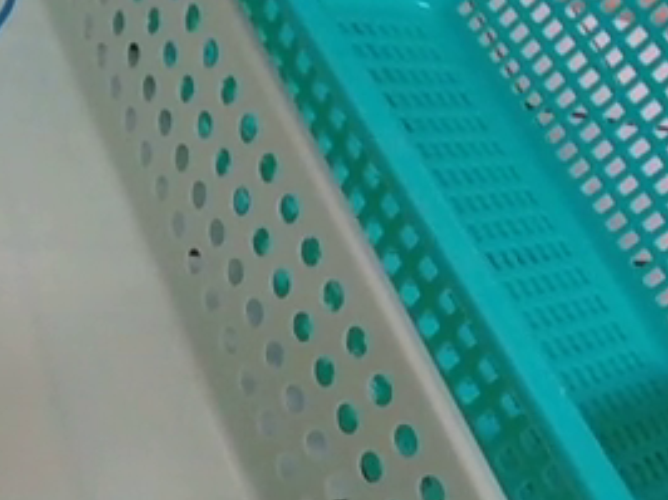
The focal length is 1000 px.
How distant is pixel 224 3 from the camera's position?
0.296 m

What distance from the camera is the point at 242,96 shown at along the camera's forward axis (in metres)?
0.292

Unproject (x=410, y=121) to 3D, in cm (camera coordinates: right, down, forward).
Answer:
(3.4, -5.7, 46.4)

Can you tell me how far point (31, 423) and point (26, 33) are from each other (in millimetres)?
160

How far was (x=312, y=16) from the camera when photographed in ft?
0.899

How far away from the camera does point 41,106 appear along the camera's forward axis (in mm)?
348

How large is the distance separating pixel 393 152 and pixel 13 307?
0.404ft

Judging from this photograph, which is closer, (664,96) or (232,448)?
(232,448)

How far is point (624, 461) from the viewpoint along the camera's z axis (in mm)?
397

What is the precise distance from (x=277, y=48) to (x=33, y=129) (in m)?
0.103

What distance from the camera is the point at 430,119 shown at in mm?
475

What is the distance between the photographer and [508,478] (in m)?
0.240

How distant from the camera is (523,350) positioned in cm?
23.4

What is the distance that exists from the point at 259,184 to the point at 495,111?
0.248 m

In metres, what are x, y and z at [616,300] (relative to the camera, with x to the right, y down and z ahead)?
(0.129, 0.024, 0.464)

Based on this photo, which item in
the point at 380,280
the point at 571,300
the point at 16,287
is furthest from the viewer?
the point at 571,300

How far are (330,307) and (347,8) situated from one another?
0.264 meters

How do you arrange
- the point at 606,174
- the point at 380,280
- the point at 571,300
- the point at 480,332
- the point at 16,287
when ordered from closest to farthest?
the point at 480,332 < the point at 380,280 < the point at 16,287 < the point at 571,300 < the point at 606,174

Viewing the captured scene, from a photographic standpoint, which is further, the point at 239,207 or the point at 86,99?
the point at 86,99

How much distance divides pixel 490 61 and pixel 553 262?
0.117 m

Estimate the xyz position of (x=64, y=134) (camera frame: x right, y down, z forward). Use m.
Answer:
(-0.094, -0.040, 0.345)

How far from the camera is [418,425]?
24.5 cm

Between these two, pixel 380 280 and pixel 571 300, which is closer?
pixel 380 280
